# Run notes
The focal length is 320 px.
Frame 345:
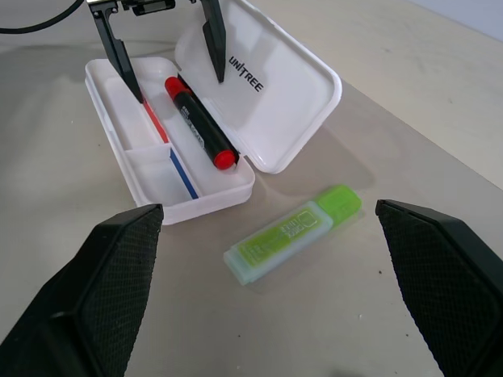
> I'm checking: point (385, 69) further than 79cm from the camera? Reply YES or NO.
NO
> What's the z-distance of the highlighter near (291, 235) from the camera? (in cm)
21.1cm
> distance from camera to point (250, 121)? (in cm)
25.5cm
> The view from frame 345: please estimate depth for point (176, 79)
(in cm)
30.5cm
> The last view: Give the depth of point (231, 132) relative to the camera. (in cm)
26.7cm
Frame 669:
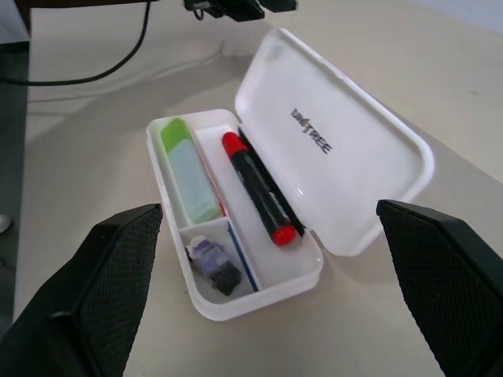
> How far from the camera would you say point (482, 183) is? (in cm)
29.9cm
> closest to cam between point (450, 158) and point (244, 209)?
point (244, 209)
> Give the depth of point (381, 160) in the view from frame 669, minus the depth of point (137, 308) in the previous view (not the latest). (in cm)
10.6cm
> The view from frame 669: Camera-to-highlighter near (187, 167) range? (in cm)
26.5cm
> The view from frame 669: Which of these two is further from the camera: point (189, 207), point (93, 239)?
point (189, 207)
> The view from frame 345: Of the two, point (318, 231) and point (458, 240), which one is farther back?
point (318, 231)
